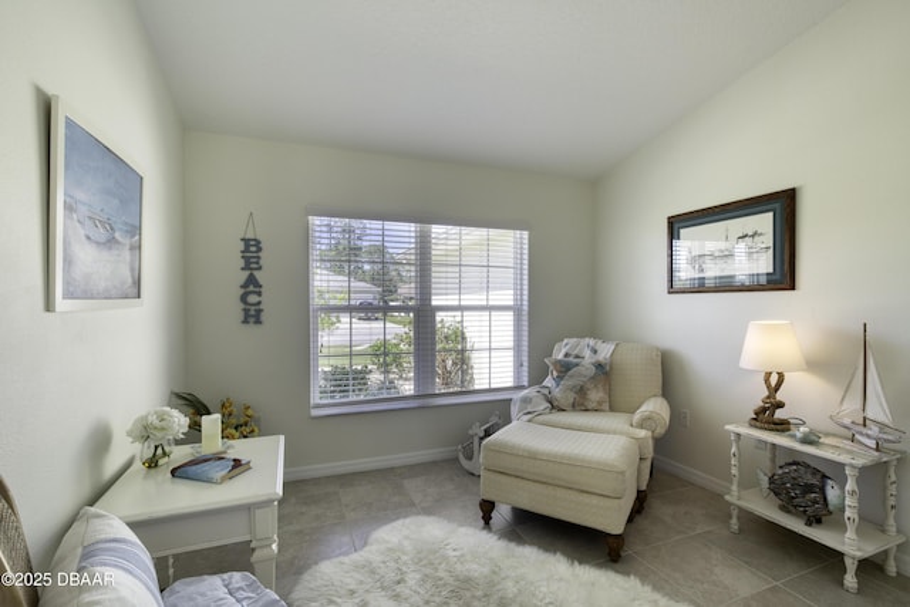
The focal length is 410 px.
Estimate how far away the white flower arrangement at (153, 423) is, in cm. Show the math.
Edge pixels: (127, 430), (188, 428)
Real size ≈ 22.2 cm
Apparent size = sqrt((188 - 127)^2 + (430 - 428)^2) = 61 px
Distance = focal length * real size / apparent size = 410 * 22.2 / 61 = 149.2 cm
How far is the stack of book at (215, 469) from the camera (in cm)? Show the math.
Edge pixels: (171, 469), (250, 469)
Real size ≈ 28.8 cm
Apparent size = 250 - 171 = 79 px
Distance = focal length * real size / apparent size = 410 * 28.8 / 79 = 149.5 cm
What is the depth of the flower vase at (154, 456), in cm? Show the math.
Edge pixels: (139, 453), (172, 453)
Real size ≈ 12.5 cm
Apparent size = 172 - 139 = 33 px
Distance = focal length * real size / apparent size = 410 * 12.5 / 33 = 155.3 cm
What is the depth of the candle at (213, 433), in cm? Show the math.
Edge pixels: (212, 413), (212, 453)
Real size ≈ 16.9 cm
Apparent size = 453 - 413 = 40 px
Distance = focal length * real size / apparent size = 410 * 16.9 / 40 = 173.2 cm
